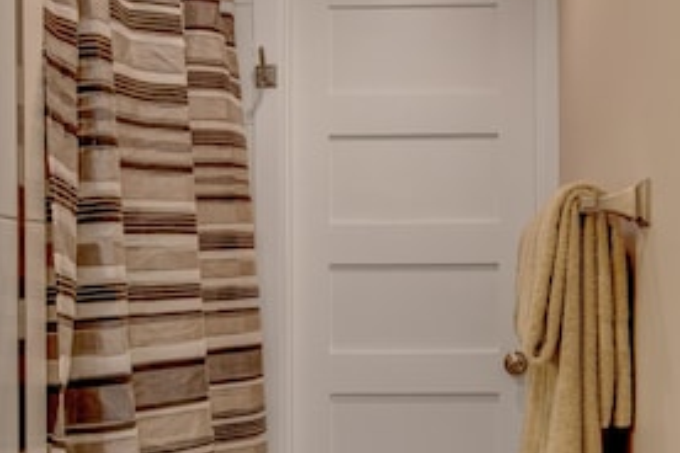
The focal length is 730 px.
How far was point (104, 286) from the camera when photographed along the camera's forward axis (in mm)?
1363

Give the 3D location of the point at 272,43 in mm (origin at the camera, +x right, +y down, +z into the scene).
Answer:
(-187, -534, 2267)

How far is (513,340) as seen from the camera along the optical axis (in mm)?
2132

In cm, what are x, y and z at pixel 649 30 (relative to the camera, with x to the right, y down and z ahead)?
(43, -27, 100)

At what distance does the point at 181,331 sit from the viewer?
1.58 metres

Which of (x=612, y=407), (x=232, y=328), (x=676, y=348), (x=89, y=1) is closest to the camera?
(x=676, y=348)

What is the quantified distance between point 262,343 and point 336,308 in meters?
0.25

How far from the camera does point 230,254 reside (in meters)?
1.97

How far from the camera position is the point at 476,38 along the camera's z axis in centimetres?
226

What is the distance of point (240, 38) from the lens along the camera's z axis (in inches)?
89.5

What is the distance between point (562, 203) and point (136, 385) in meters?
0.92

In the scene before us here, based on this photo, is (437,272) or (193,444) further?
(437,272)

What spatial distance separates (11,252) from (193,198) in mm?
697

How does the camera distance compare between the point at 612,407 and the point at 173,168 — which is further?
the point at 173,168

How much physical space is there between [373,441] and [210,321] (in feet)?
2.16

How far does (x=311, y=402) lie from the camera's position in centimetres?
221

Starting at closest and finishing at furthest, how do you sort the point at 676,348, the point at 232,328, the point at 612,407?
the point at 676,348 → the point at 612,407 → the point at 232,328

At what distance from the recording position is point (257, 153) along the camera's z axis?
224 cm

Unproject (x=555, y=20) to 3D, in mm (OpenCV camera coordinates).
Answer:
(641, -601, 2157)

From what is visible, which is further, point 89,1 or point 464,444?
point 464,444

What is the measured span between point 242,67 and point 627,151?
139 cm

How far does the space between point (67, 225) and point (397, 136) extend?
119 cm

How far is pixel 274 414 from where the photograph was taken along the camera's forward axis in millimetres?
2176
